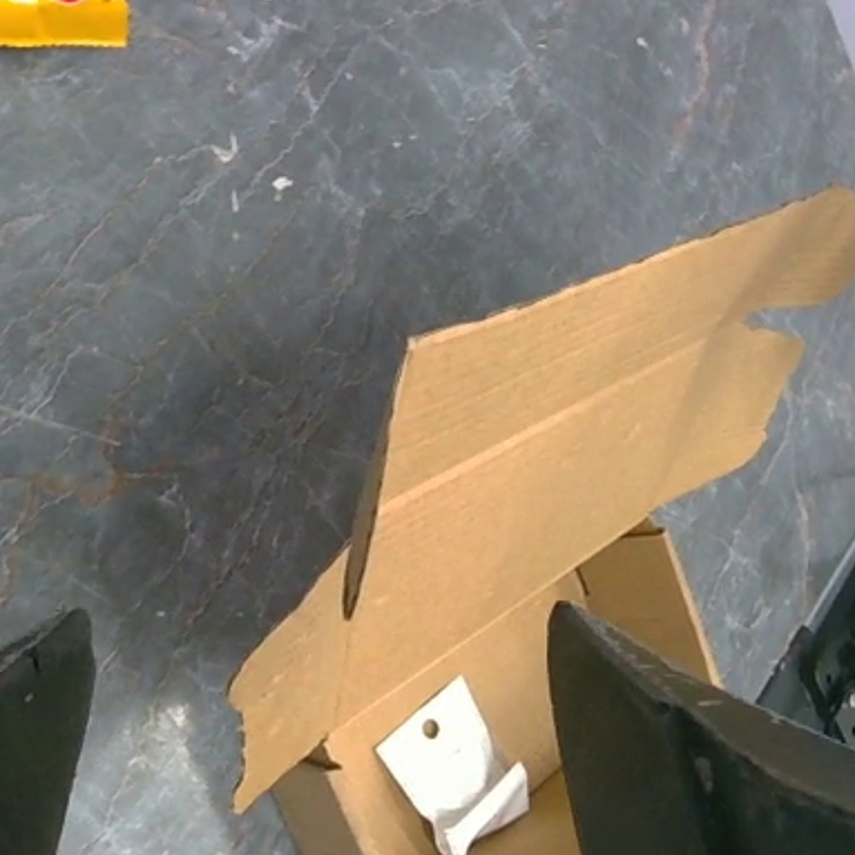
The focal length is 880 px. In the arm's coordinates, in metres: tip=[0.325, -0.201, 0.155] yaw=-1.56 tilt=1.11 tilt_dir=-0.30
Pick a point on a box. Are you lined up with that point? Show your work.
Box: at (550, 420)
Spot straight below the gripper: (76, 638)
Offset right in the image ≈ 0.094 m
Offset up in the image ≈ 0.056 m
Image right, in the arm's axes = (cos(yaw), sin(yaw)) = (cos(-1.56), sin(-1.56)) = (0.011, -1.000)
Image up, in the arm's axes = (-sin(yaw), cos(yaw)) = (1.000, 0.011)
Move = offset right × image right + offset up × image up = 0.094 × (0.011, -1.000) + 0.056 × (1.000, 0.011) = (0.057, -0.093) m
Goal = tip + move = (0.325, -0.201) + (0.057, -0.093) = (0.382, -0.294) m
Length of the move = √(0.057² + (-0.093)²) = 0.109 m
Lined up (within 0.02 m)? 0.109 ≥ 0.02, so no
